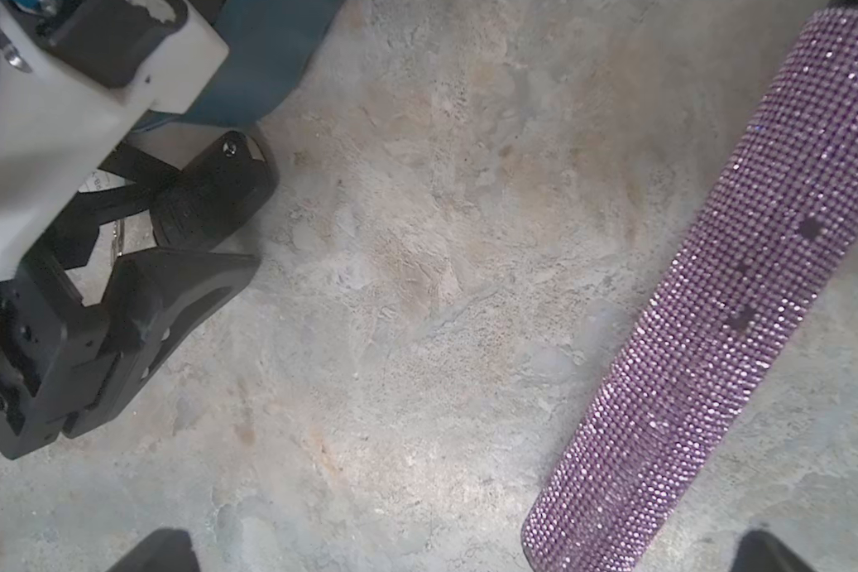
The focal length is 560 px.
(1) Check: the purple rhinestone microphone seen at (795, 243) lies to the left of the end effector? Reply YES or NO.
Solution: NO
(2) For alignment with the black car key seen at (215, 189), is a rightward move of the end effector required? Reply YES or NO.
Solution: NO
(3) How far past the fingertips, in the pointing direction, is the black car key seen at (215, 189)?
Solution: around 6 in
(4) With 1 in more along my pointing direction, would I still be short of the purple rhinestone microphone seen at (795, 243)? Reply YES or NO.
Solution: YES
